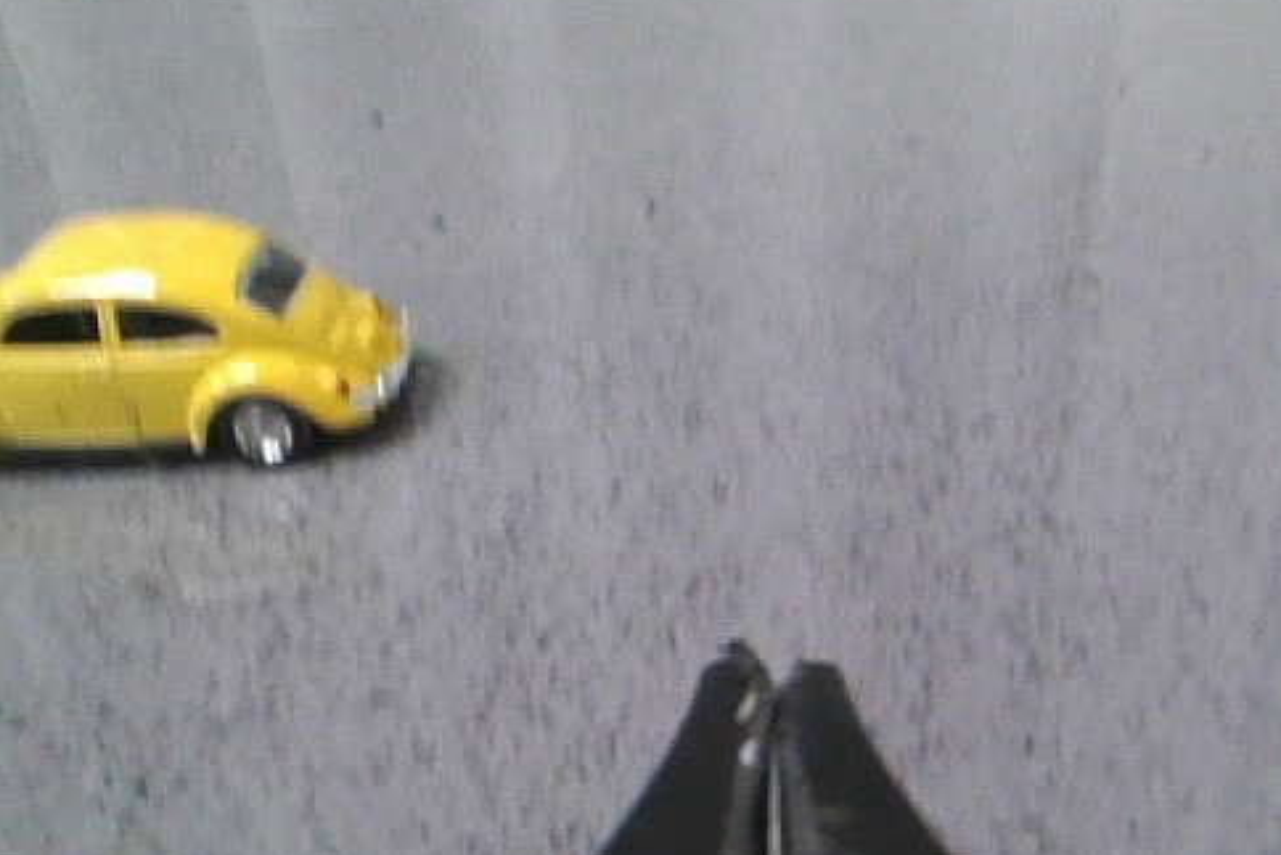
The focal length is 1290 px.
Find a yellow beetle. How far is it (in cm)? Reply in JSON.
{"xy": [144, 326], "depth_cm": 25.2}
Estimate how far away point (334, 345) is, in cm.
26.4
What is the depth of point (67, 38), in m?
0.529
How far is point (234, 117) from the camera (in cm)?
44.5
